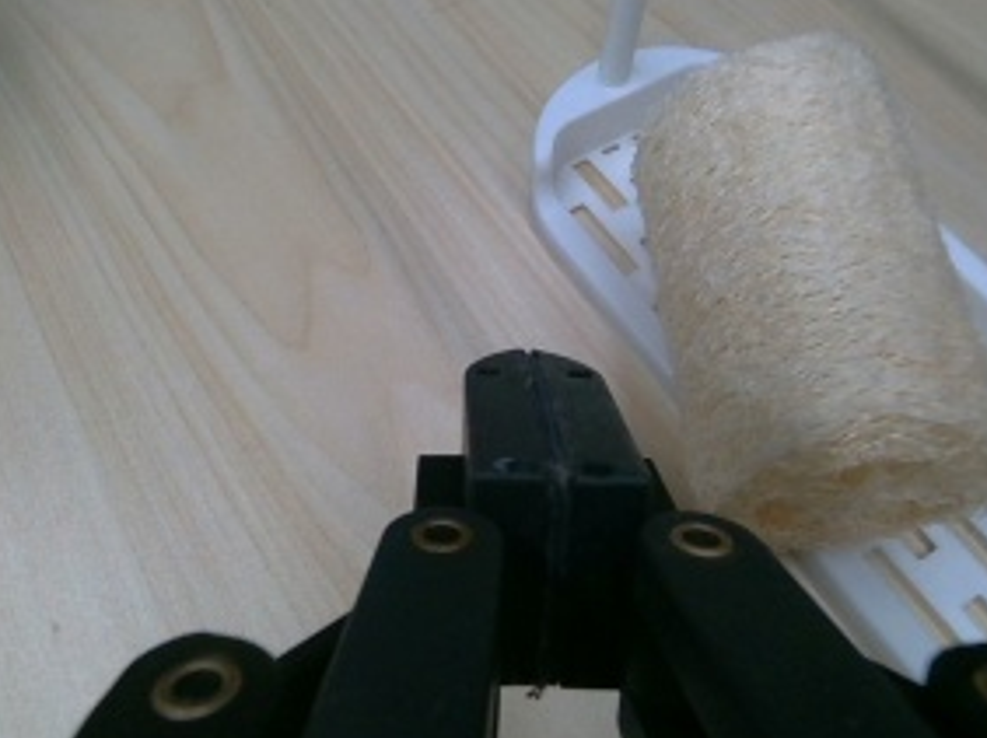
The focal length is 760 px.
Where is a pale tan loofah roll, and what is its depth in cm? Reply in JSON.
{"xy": [852, 438], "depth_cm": 10.6}
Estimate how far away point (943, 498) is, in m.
0.11
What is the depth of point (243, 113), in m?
0.20
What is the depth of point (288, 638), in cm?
13.9
